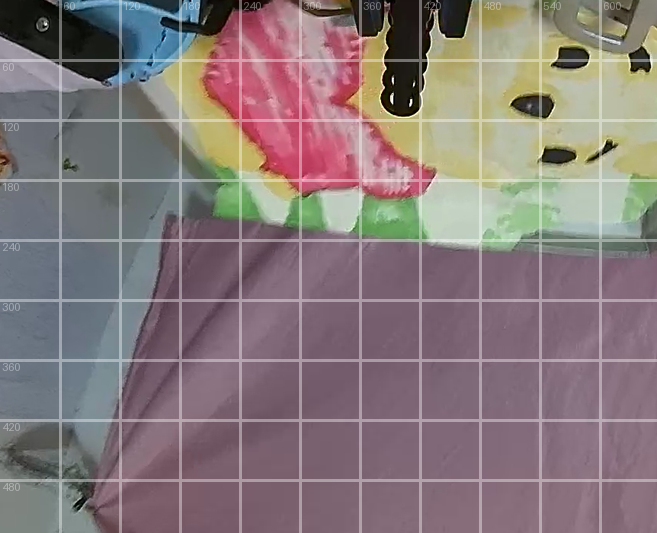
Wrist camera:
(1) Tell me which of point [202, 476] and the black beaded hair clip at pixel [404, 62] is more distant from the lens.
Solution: Point [202, 476]
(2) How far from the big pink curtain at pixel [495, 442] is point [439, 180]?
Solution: 65.6 centimeters
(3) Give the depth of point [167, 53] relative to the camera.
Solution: 16.3 centimeters
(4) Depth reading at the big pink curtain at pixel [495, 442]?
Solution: 78.3 centimeters
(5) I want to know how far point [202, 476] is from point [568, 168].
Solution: 101.1 centimeters
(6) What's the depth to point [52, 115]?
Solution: 104.4 centimeters
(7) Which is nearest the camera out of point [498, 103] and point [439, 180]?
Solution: Point [498, 103]
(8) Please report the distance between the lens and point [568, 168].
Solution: 25.2 centimeters
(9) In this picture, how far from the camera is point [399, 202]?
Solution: 32.7 centimeters
